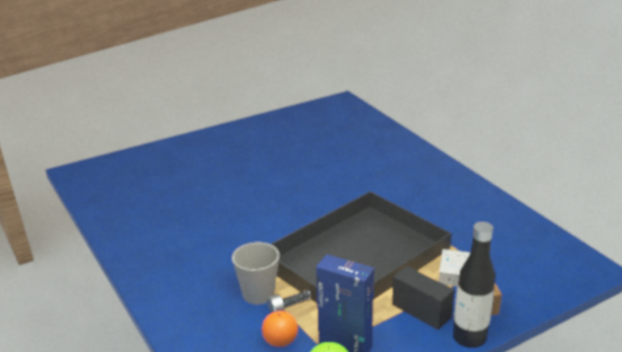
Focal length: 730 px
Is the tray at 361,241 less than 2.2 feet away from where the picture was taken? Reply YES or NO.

NO.

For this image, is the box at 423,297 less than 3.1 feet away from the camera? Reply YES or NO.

NO.

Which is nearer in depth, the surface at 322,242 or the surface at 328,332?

surface at 328,332

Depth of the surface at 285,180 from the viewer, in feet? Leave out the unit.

5.7

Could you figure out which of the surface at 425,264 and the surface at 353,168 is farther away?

surface at 353,168

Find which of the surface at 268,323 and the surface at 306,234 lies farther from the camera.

surface at 306,234

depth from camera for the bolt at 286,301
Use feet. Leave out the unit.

4.3

